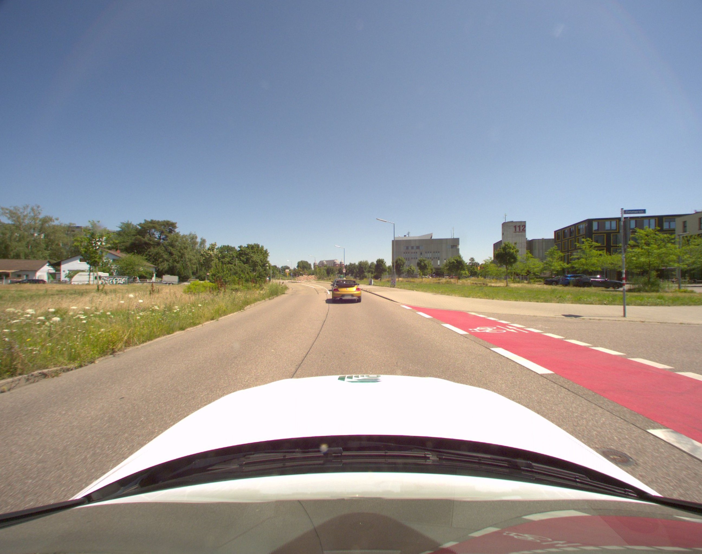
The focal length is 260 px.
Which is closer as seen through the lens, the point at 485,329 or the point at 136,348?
the point at 136,348

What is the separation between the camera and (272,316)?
1094cm

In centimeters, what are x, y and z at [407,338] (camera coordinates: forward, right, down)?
(661, 131, 157)

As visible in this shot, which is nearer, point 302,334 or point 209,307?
point 302,334

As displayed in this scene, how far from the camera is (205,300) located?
506 inches

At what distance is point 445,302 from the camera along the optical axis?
48.2ft

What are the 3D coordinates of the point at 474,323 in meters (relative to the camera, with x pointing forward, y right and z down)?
(8.33, 3.75, 1.51)

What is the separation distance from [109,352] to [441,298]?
15785 millimetres

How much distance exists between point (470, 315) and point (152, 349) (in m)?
9.98

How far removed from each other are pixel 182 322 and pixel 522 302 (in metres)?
15.3

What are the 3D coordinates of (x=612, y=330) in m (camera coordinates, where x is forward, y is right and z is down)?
(7.09, 6.92, 1.46)

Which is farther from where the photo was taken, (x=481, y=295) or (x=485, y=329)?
(x=481, y=295)

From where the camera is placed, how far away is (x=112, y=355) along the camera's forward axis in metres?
5.57

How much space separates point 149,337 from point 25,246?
318 ft

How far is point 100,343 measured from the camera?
558 cm

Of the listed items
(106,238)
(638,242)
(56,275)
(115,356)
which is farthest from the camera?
(56,275)

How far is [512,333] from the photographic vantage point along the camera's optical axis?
6830 millimetres

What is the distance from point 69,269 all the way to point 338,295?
68382mm

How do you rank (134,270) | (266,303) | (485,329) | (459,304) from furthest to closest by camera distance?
(134,270)
(266,303)
(459,304)
(485,329)

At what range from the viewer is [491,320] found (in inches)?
354

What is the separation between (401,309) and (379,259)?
67594mm

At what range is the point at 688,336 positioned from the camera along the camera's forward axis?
6.21 meters

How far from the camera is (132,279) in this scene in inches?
2267
